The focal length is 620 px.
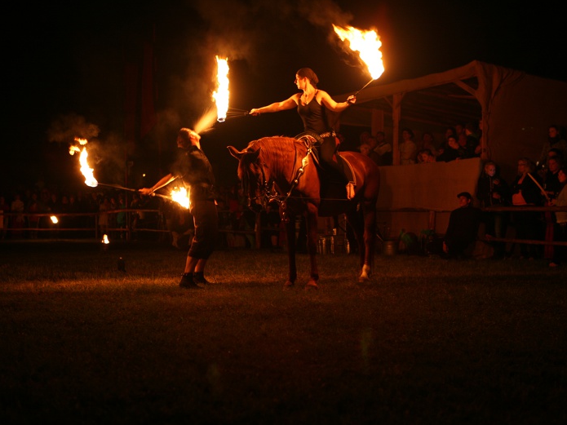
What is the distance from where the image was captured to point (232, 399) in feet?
12.6

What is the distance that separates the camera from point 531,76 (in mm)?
15640

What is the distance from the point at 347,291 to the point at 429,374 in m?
4.05

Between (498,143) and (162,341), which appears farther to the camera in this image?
(498,143)

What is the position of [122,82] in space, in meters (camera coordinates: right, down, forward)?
(-6.45, -5.21, 25.20)

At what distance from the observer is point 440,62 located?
95.3 feet

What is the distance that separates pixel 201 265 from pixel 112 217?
18.8 metres

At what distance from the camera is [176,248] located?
62.2 feet

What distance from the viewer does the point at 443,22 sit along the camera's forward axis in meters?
29.5

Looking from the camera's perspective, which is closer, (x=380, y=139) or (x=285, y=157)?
(x=285, y=157)

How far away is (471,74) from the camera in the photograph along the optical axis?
15.3m

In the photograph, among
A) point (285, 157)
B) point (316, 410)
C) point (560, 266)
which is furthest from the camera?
point (560, 266)

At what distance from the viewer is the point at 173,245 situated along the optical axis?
1999cm

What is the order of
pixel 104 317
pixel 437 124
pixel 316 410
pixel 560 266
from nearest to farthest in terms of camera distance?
pixel 316 410 < pixel 104 317 < pixel 560 266 < pixel 437 124

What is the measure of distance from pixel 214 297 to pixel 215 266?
4731mm

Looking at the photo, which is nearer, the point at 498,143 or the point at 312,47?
the point at 498,143

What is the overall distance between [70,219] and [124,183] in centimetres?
623

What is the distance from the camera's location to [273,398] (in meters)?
3.86

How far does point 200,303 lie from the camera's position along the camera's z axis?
7411 millimetres

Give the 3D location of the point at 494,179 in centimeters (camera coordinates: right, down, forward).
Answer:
(503, -78, 1478)

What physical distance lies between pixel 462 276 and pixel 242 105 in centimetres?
1592

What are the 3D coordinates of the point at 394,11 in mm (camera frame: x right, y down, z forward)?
(4795, -8708, 26893)

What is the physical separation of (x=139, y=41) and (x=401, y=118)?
10.9 metres
